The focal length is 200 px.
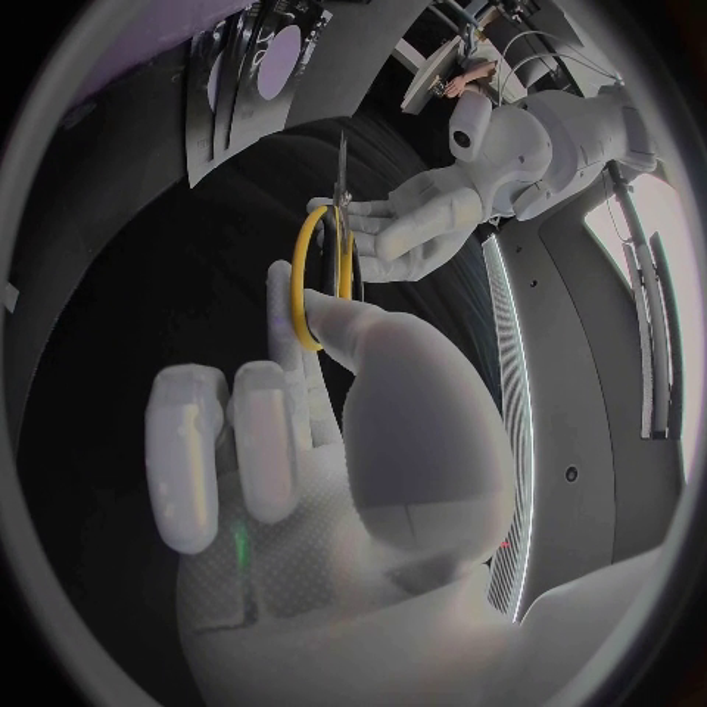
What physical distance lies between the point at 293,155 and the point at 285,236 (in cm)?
39.1

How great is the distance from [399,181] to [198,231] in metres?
1.210

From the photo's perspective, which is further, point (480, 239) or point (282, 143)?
point (480, 239)

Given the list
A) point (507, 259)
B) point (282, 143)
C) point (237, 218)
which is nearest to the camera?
point (237, 218)

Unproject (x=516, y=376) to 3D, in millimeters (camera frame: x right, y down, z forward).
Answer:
(1284, 145, 1188)

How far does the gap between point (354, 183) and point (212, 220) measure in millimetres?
649

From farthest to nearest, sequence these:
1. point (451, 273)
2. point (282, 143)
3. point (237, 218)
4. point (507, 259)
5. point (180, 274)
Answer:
point (507, 259), point (451, 273), point (282, 143), point (237, 218), point (180, 274)

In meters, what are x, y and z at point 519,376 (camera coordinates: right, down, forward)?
(1.299, 0.144, 1.169)

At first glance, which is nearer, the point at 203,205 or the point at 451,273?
the point at 203,205

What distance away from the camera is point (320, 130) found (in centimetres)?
81.5

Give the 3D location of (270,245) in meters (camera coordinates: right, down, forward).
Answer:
(-0.222, -0.248, 0.516)

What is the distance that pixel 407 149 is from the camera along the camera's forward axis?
1.505 meters

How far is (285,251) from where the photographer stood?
21.23 inches

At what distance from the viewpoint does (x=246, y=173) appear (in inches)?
20.62

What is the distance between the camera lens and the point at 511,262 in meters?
1.599

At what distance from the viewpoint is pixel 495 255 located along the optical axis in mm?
1818

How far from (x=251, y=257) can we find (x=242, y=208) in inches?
6.05

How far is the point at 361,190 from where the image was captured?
821mm

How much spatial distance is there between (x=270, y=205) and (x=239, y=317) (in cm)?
33.2

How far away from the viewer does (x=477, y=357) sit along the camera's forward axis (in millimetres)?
1093

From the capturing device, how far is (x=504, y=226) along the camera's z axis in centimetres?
185.4

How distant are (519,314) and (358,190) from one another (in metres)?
1.591

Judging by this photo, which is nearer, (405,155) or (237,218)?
(237,218)
